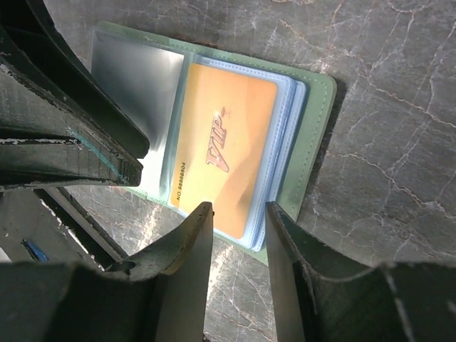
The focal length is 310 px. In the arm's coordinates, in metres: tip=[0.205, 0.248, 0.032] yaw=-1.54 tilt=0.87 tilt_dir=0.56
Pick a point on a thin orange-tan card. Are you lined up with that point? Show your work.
Thin orange-tan card: pixel (229, 97)
Going straight down, the gripper lands at: (255, 199)
Error right in the image: about -0.014 m
Error up in the image: about 0.052 m
Image right, in the arm's axes = (cos(yaw), sin(yaw)) = (cos(-1.54), sin(-1.54)) = (0.031, -1.000)
Image up, in the arm's axes = (-sin(yaw), cos(yaw)) = (1.000, 0.031)
Move = error right * image right + error up * image up = -0.014 * (0.031, -1.000) + 0.052 * (1.000, 0.031) = (0.052, 0.016) m
Goal = tip + move = (0.205, 0.248) + (0.052, 0.016) = (0.257, 0.264) m
Distance to move = sqrt(0.052^2 + 0.016^2) = 0.054 m
Lined up (within 0.02 m)? 0.054 >= 0.02, so no
